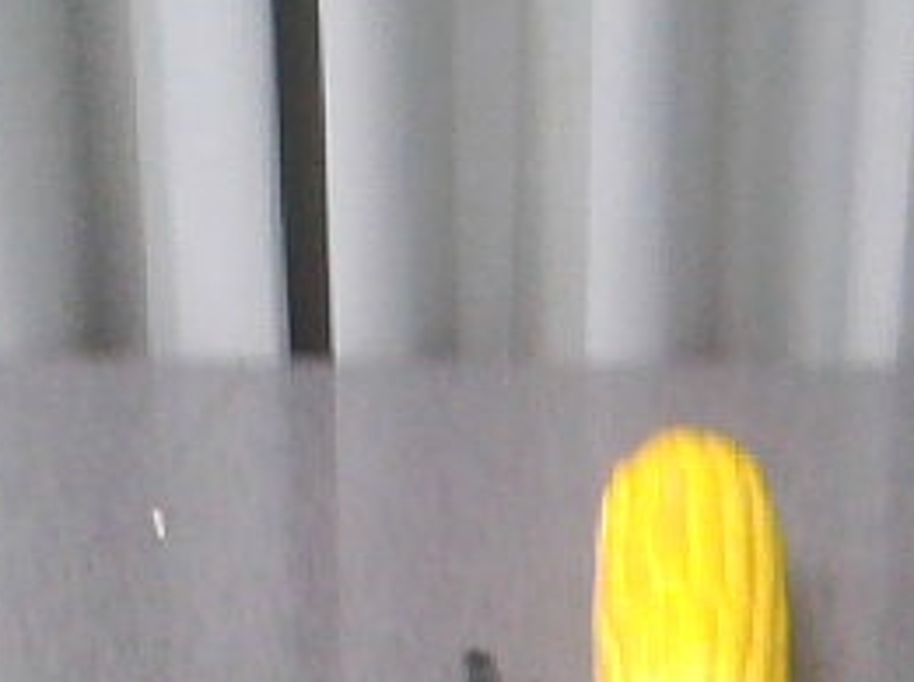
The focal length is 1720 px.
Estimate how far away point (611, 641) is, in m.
0.42
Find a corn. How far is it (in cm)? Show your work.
Location: (688, 596)
Edges: (597, 652), (786, 652)
Size in pixels = 786 - 597 = 189 px
True size ≈ 4.4 cm
Distance = focal length * true size / size in pixels = 1720 * 4.4 / 189 = 40.0 cm
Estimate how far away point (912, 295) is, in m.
0.75
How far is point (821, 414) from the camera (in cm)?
71.1
